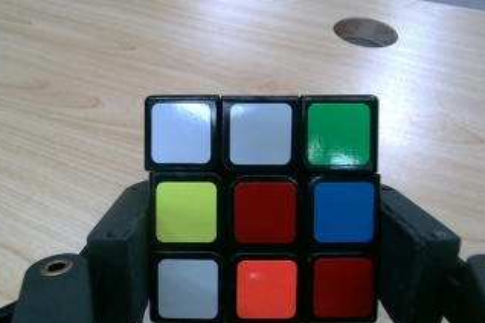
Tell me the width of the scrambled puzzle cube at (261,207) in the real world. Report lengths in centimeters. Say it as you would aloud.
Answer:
five centimetres
